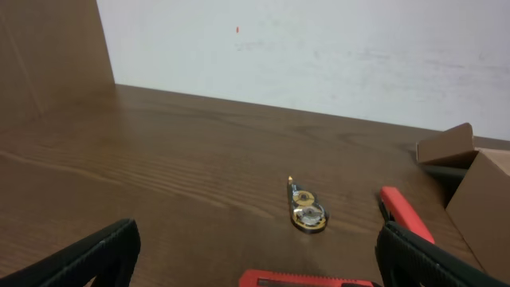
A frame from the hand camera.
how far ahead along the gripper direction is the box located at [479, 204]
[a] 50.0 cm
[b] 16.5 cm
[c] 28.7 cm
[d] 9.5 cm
b
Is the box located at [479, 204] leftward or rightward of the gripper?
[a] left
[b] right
b
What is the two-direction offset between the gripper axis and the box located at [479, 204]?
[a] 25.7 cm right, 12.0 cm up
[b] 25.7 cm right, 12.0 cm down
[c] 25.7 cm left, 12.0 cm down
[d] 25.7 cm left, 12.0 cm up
b
